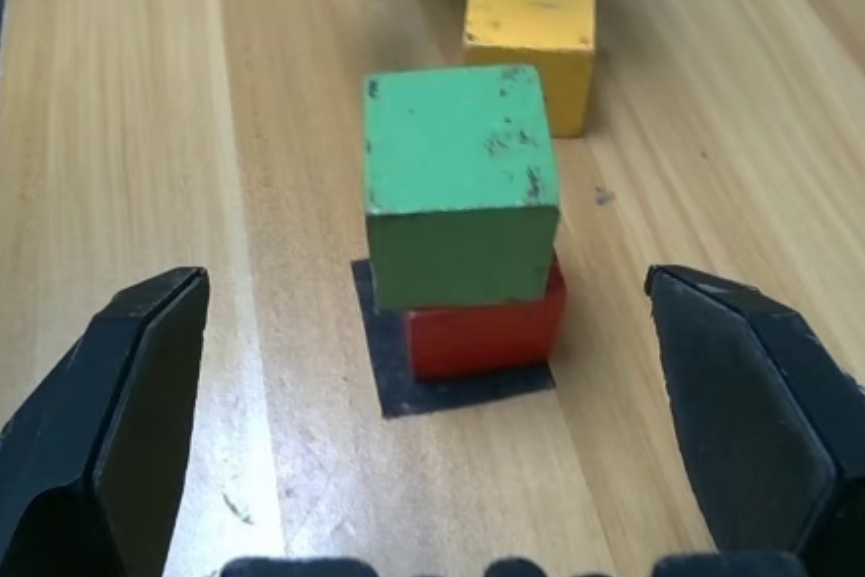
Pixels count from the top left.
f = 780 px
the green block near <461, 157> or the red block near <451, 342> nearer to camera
green block

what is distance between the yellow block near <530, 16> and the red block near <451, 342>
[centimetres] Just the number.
10.9

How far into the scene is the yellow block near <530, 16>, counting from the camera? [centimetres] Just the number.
24.1

